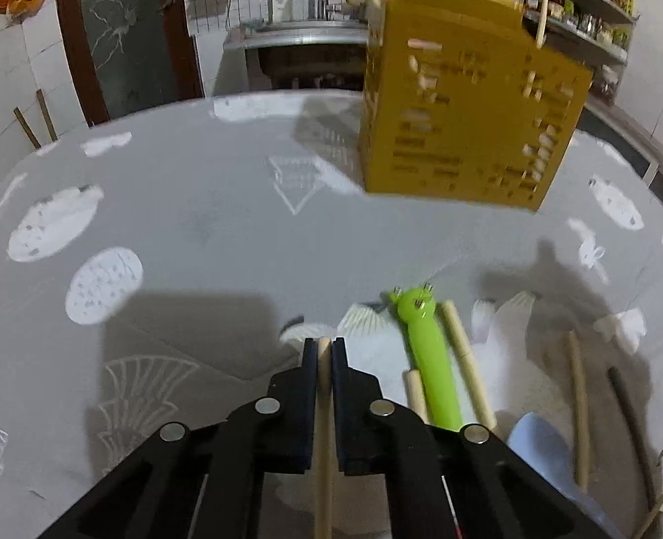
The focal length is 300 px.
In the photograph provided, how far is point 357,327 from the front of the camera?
14.4cm

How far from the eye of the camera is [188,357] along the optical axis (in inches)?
5.08

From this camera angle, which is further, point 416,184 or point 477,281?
point 416,184

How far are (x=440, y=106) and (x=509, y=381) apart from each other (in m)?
0.156

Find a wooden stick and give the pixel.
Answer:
[577,403]

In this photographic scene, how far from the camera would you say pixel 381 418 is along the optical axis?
0.224ft

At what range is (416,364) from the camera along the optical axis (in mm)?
131

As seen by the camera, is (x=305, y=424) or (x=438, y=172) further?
(x=438, y=172)

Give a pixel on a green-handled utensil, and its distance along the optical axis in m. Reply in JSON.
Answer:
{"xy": [430, 353], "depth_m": 0.128}

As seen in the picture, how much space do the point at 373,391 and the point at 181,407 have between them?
3.48 inches

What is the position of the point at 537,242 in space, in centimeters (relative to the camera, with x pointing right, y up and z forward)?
(15.1, 2.0, 18.6)

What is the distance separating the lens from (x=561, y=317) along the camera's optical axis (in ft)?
0.483

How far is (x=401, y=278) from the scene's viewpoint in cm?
16.2

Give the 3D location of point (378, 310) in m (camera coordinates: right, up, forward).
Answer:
(0.024, -0.020, 0.150)

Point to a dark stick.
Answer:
[634, 429]

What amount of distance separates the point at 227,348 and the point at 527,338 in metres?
0.156

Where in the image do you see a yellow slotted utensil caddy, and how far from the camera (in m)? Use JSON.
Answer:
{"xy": [466, 122], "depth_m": 0.161}

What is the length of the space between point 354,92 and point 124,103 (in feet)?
4.719

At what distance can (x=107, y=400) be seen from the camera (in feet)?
0.358

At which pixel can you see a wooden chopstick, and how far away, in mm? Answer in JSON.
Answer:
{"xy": [322, 476], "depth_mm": 96}

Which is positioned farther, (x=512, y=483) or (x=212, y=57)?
(x=212, y=57)

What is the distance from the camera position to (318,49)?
0.765 metres
